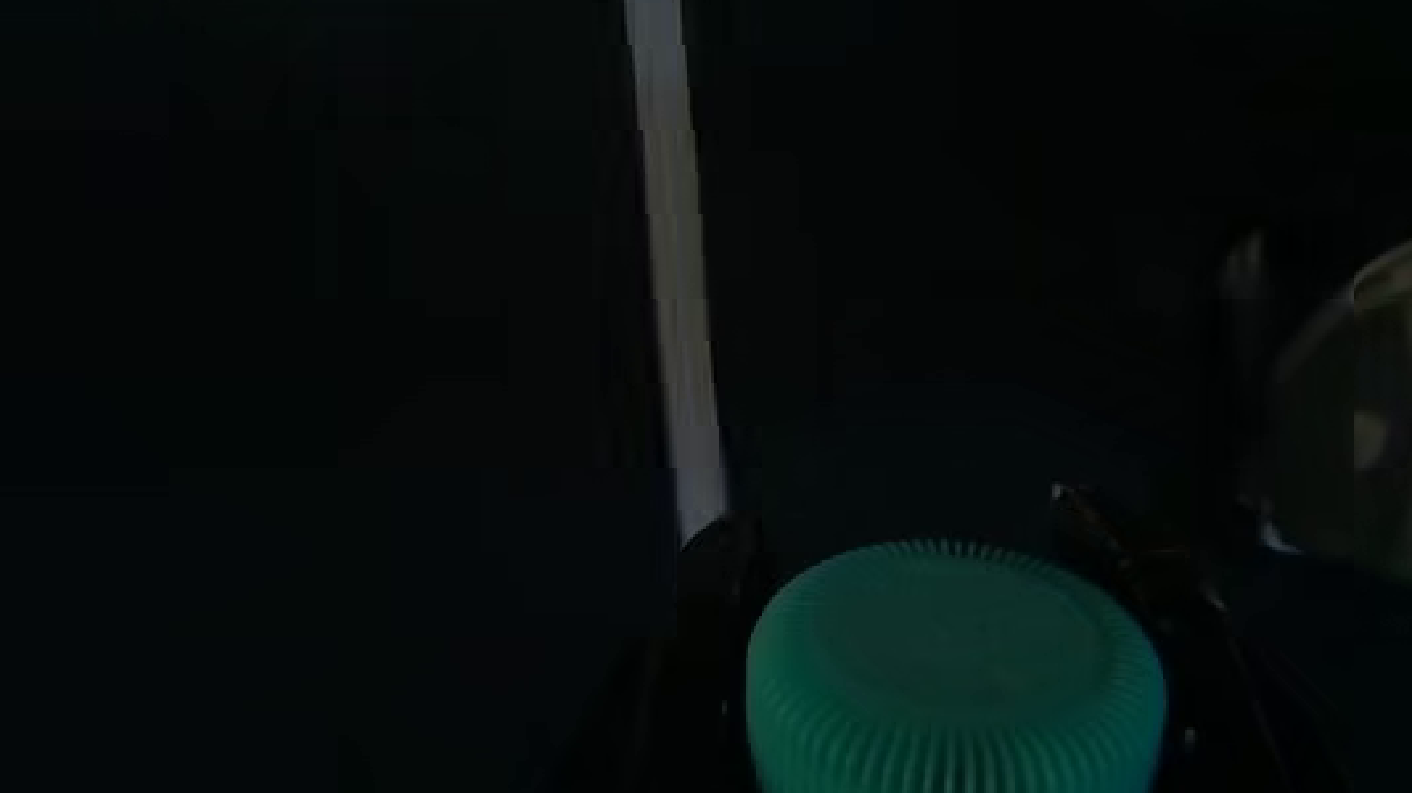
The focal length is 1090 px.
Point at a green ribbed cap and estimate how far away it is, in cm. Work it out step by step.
Position in the image: (955, 701)
Edge pixels: (750, 738), (1154, 769)
Span in the image = sqrt((1154 - 750)**2 + (769 - 738)**2) = 405 px
Real span ~ 2.5 cm
Depth = focal length * real span / span in the image = 1090 * 2.5 / 405 = 6.7 cm
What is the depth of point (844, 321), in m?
0.61
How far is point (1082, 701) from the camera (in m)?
0.07
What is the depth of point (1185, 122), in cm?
55.3
